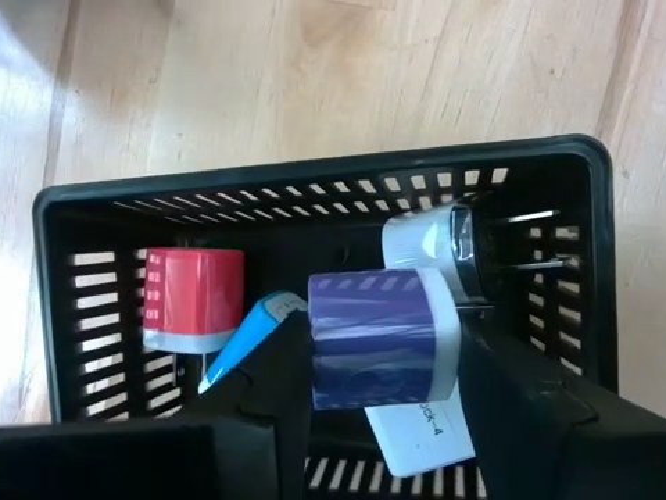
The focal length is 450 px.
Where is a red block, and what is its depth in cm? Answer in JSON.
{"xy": [192, 297], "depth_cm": 14.1}
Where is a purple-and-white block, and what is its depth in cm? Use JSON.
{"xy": [383, 342], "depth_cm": 9.0}
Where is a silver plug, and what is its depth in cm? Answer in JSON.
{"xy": [441, 242], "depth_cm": 11.7}
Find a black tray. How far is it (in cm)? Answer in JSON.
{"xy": [322, 181], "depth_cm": 11.1}
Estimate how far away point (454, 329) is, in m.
0.093
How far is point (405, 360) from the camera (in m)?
0.091
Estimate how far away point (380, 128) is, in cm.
15.7
